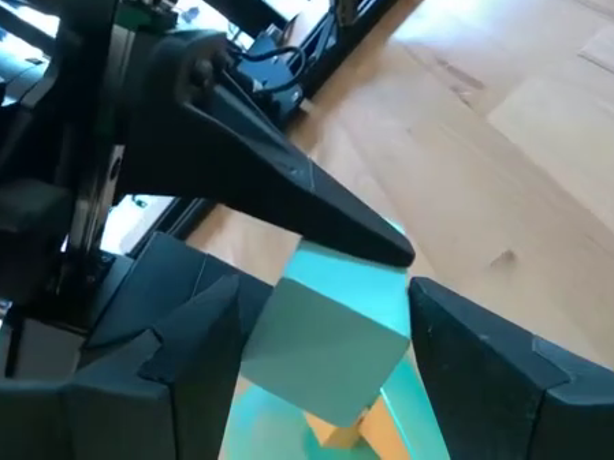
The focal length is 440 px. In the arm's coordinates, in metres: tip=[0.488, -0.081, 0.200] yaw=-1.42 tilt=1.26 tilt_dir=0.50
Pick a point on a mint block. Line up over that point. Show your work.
Mint block: pixel (324, 337)
Where the gripper would land: (329, 296)
Gap right in the picture ≈ 0.000 m
Gap up in the picture ≈ -0.012 m
Picture right, in the arm's axes = (cos(yaw), sin(yaw)) = (cos(-1.42), sin(-1.42)) = (0.150, -0.989)
Picture up, in the arm's axes = (-sin(yaw), cos(yaw)) = (0.989, 0.150)
Move = gap right · picture right + gap up · picture up = 0.000 · (0.150, -0.989) + (-0.012) · (0.989, 0.150) = (-0.012, -0.002) m
Goal = tip + move = (0.488, -0.081) + (-0.012, -0.002) = (0.476, -0.083) m
Distance to move = √((-0.012)² + (-0.002)²) = 0.012 m
Lined up before the move (within 0.02 m)? 0.012 < 0.02, so yes
